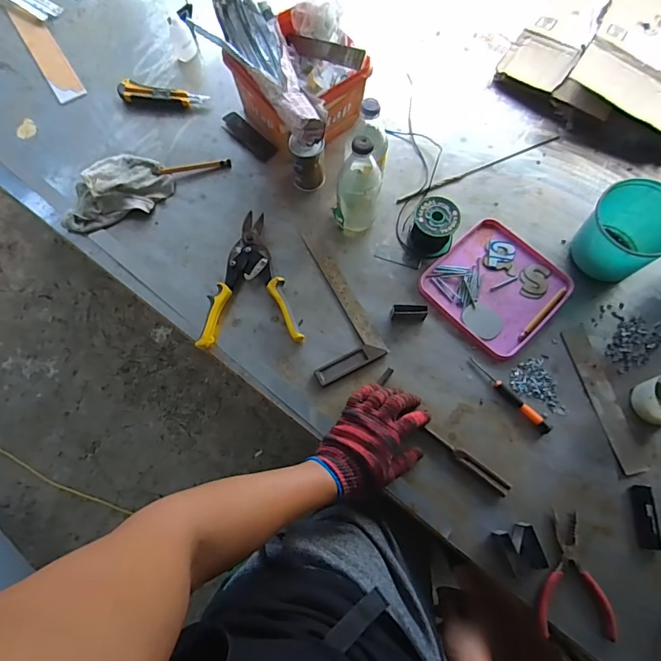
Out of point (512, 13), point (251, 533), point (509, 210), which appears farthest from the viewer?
point (512, 13)

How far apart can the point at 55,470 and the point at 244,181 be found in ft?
3.67

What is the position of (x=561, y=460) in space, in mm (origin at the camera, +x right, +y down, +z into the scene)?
(326, 182, 621)

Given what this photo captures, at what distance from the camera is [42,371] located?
143.6cm

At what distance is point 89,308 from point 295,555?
1289 mm

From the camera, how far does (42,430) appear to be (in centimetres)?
137.1

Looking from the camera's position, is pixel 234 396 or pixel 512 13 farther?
pixel 234 396

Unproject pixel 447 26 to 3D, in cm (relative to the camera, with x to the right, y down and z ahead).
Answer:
(23.9, -61.8, 89.6)

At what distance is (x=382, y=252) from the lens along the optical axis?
2.397 ft

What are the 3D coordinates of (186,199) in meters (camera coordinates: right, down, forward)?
(-0.249, -0.226, 0.763)

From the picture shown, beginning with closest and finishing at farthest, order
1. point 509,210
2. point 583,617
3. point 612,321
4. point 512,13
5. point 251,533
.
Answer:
point 251,533
point 583,617
point 612,321
point 509,210
point 512,13

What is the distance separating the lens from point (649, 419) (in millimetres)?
612

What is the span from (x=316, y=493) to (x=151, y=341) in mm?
1113

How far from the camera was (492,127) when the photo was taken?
816 millimetres

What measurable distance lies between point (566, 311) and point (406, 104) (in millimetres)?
476

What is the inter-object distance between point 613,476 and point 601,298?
27.3 cm

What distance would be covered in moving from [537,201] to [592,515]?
0.50 metres

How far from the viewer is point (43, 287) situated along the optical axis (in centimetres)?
153.3

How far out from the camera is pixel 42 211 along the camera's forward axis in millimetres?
748

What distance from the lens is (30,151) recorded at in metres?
0.81

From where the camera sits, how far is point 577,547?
0.57 m

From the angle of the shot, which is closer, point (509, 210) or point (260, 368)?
point (260, 368)

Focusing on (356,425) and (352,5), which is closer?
(356,425)
